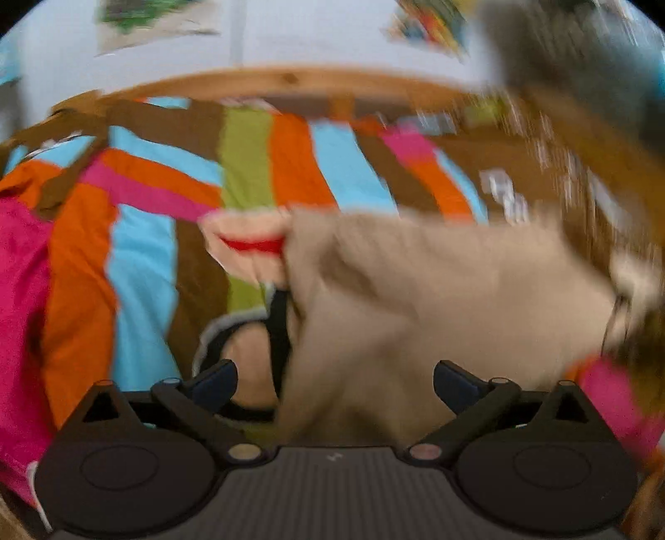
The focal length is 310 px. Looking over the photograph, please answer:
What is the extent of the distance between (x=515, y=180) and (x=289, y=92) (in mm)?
451

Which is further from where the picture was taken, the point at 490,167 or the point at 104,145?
the point at 490,167

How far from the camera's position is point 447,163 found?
453mm

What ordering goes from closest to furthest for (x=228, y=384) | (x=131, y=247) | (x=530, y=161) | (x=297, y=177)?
(x=228, y=384) < (x=131, y=247) < (x=297, y=177) < (x=530, y=161)

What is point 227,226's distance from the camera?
29.7cm

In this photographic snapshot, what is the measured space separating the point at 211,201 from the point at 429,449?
330 mm

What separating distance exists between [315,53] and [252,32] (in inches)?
5.54

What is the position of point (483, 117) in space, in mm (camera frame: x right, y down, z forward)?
(309, -356, 516)

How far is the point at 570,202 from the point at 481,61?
48.0cm

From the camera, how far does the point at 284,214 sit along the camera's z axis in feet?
0.976

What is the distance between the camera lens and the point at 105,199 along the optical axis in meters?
0.219

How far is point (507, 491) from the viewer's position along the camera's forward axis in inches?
1.66

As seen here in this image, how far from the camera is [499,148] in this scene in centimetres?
49.0

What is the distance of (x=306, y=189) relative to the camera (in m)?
0.389

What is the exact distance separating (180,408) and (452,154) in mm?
540

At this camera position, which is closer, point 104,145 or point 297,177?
point 104,145

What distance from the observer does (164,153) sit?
0.972 ft

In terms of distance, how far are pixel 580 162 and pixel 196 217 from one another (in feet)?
2.543

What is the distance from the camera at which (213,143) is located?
0.356m

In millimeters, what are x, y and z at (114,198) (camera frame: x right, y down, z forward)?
(-205, -85, 226)

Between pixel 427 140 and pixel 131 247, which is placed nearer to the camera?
pixel 131 247

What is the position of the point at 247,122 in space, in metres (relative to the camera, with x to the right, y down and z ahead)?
(-0.131, -0.251, 0.405)

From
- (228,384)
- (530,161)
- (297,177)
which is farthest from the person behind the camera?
(530,161)
